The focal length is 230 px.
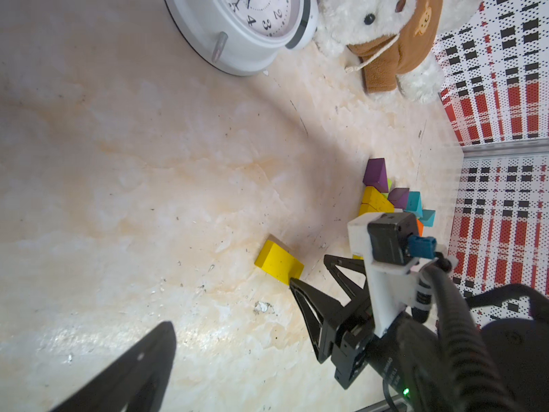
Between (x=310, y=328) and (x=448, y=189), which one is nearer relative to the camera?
(x=310, y=328)

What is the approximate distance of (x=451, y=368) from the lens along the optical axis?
0.201 ft

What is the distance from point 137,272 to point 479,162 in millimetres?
1019

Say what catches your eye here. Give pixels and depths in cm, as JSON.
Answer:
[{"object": "clock", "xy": [249, 53], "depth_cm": 19.9}]

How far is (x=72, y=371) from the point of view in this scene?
17.1cm

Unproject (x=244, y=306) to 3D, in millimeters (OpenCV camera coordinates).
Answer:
(-32, 102, 254)

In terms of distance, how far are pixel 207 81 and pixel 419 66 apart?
35.0 centimetres

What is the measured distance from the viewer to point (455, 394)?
0.191ft

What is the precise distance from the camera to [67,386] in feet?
0.56

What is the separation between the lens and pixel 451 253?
0.74 meters

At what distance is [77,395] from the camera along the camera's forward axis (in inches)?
2.54

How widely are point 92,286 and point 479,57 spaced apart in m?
0.81

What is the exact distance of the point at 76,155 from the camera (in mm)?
163

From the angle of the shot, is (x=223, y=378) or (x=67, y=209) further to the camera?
(x=223, y=378)

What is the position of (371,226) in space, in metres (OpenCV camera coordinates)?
(0.076, 0.015, 0.176)

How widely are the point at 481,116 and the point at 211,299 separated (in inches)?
34.11

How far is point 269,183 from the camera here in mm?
263

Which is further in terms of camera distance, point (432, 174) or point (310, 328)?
point (432, 174)
